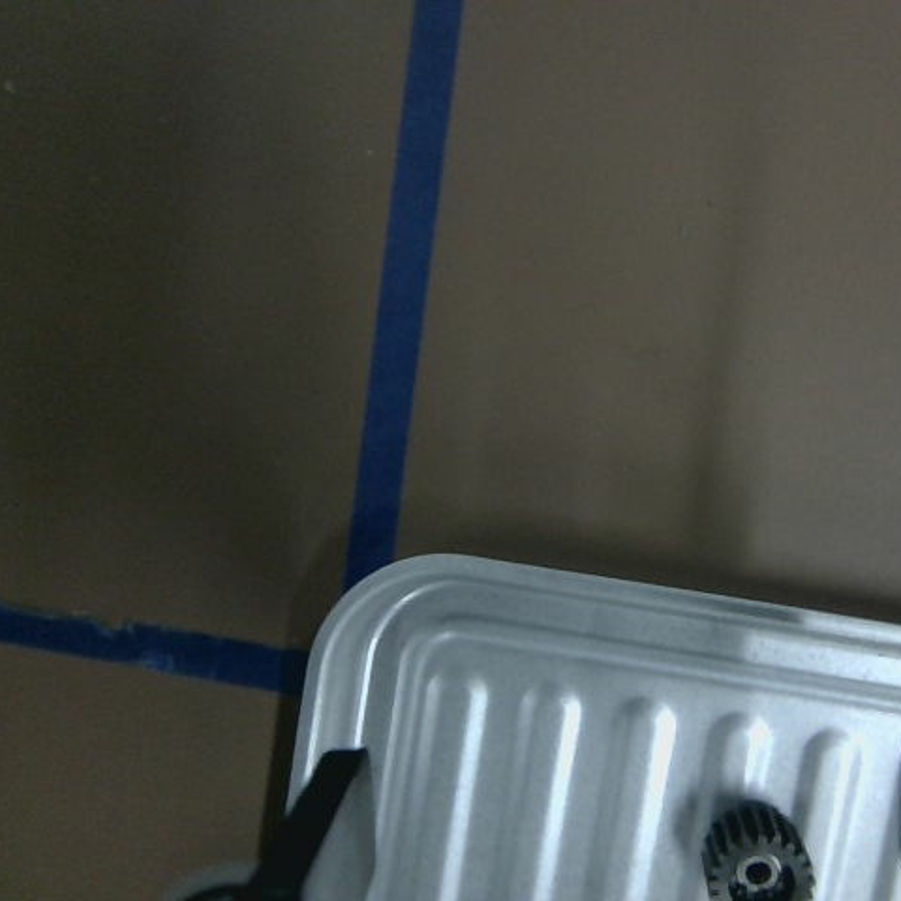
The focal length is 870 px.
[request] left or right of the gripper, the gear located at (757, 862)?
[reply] right
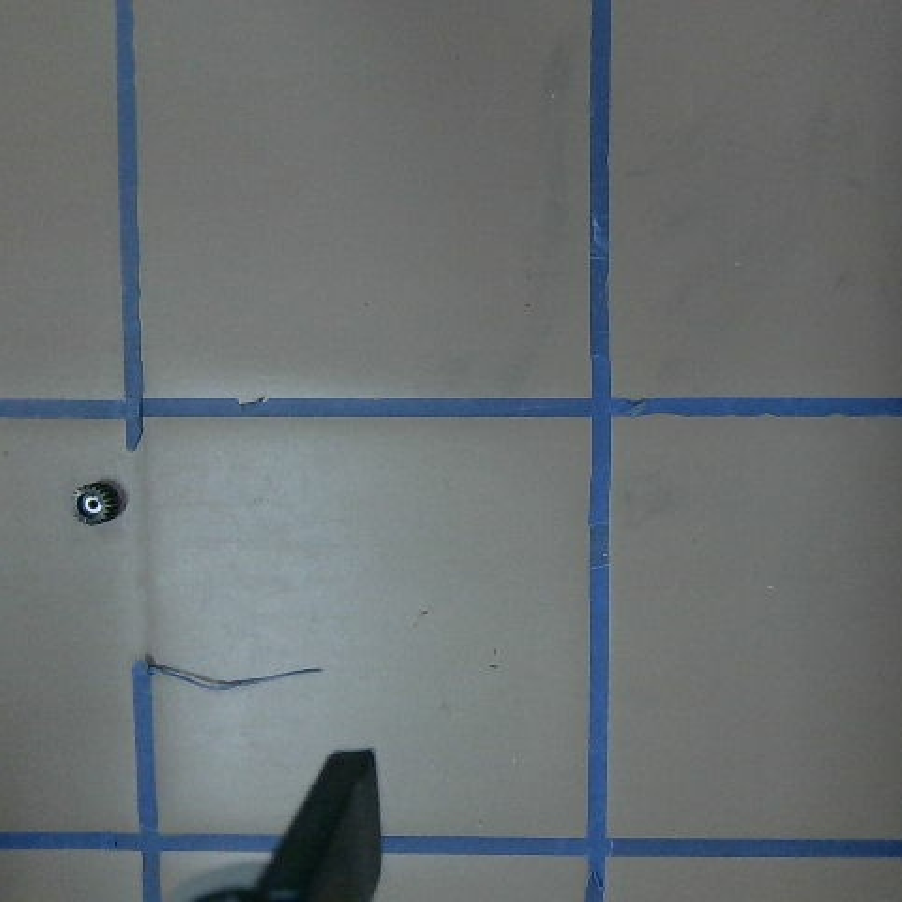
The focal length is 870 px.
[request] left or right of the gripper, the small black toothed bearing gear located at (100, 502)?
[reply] left
